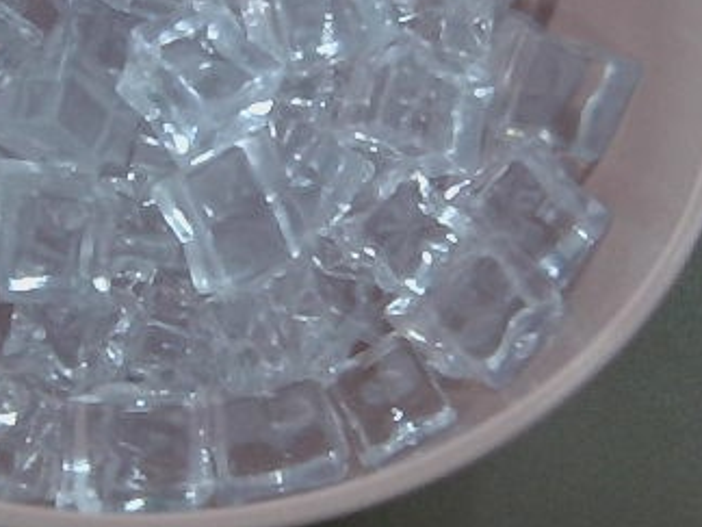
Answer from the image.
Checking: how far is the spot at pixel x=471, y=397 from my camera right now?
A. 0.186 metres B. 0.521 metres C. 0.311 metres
A
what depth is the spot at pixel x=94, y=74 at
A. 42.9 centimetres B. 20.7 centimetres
B
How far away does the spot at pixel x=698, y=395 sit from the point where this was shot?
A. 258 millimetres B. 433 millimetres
A
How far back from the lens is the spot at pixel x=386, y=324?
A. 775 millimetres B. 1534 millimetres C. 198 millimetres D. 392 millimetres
C
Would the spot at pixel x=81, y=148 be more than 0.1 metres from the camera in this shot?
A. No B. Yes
B
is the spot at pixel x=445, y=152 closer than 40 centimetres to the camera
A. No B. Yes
B
